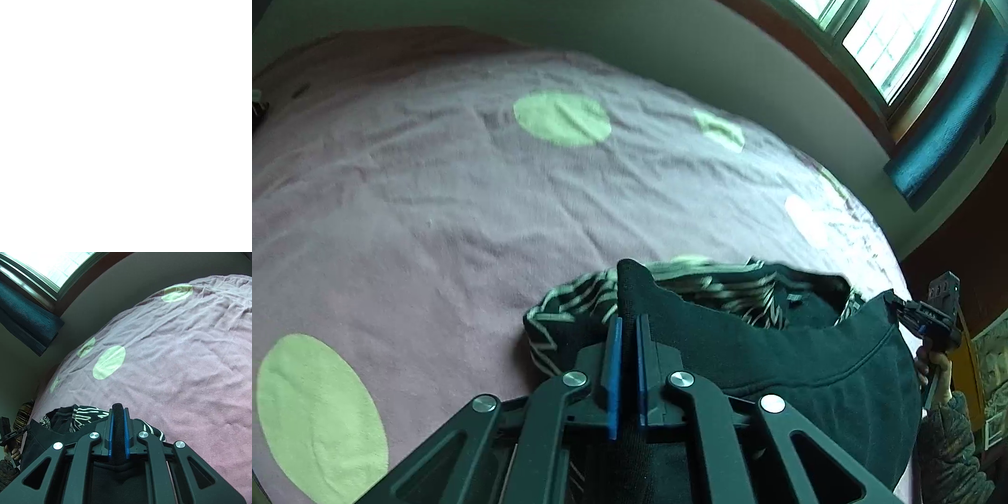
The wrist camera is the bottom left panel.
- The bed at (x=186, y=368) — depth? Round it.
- 6 in.
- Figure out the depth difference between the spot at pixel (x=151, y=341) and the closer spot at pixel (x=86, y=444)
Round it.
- 7 in.
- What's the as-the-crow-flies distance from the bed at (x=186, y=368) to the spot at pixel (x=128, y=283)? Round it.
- 20 in.
